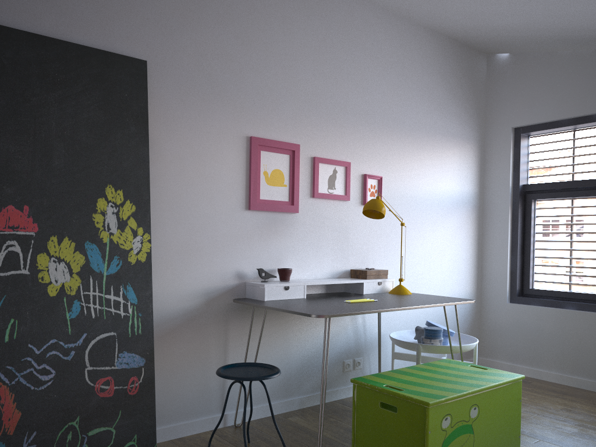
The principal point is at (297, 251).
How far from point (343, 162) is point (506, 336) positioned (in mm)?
2237

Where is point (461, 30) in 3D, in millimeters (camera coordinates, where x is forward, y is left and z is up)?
(4028, -1276, 1730)

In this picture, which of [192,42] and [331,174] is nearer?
[192,42]

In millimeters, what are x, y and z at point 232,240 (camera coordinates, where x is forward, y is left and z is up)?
(3037, 386, 69)

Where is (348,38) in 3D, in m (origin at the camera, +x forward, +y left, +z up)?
(3.58, -0.35, 1.49)

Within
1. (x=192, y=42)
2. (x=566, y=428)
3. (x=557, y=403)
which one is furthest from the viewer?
(x=557, y=403)

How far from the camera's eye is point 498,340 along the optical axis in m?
4.56

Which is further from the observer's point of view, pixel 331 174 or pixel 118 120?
pixel 331 174

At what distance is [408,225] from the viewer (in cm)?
404

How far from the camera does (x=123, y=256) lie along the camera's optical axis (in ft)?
8.21

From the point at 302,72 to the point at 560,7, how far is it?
1632 millimetres

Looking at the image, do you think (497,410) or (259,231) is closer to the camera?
(497,410)

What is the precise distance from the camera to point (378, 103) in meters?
3.79

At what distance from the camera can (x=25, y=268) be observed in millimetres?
2232

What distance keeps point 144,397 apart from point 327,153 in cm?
194

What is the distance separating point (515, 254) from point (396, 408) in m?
2.36

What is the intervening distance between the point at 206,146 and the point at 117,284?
36.9 inches

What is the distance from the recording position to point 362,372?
3.76 m

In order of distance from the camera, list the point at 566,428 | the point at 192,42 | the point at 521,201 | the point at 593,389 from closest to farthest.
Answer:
1. the point at 192,42
2. the point at 566,428
3. the point at 593,389
4. the point at 521,201

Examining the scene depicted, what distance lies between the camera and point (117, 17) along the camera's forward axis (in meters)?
2.59

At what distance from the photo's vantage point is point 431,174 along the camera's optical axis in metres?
4.20

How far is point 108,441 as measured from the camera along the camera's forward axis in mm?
2396

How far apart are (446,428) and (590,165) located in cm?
290
